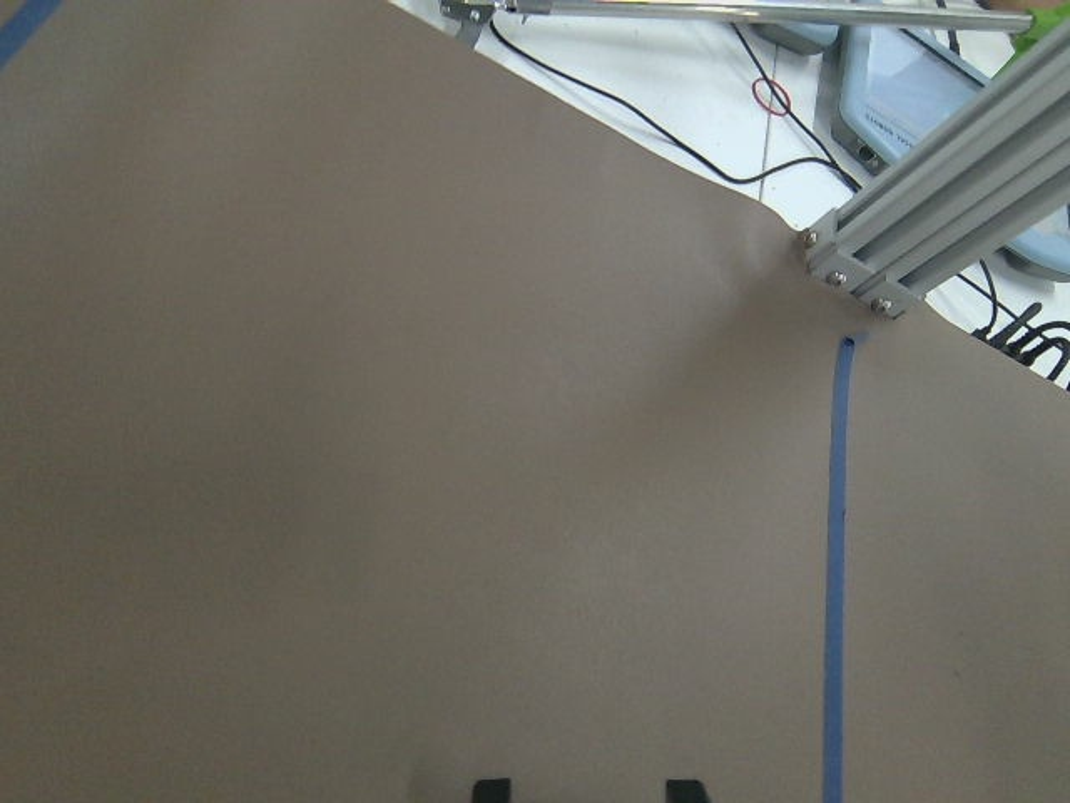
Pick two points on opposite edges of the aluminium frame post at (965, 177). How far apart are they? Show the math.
Actual size ≈ 6.7 cm
Edges: (930, 135), (1014, 238)
Apparent size = √((1014 - 930)² + (238 - 135)²) = 133 px
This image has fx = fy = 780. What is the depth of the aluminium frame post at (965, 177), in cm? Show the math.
Distance = focal length × actual size / apparent size = 780 × 6.7 / 133 = 39.3 cm
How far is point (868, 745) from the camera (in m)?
0.324
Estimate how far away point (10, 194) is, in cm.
27.0
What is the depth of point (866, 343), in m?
0.432
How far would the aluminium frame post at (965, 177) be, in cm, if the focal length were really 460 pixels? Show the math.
Distance = focal length × actual size / apparent size = 460 × 6.7 / 133 = 23.2 cm
